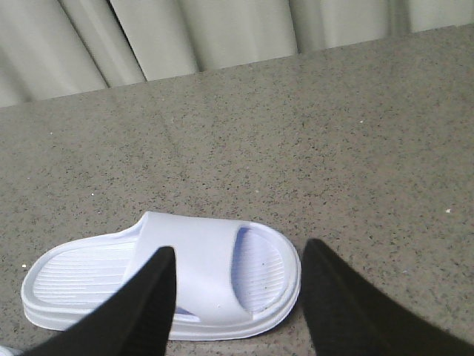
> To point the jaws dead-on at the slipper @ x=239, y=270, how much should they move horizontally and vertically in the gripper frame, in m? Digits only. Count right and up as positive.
[0.001, -0.100]
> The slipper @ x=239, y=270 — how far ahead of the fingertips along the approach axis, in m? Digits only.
0.137
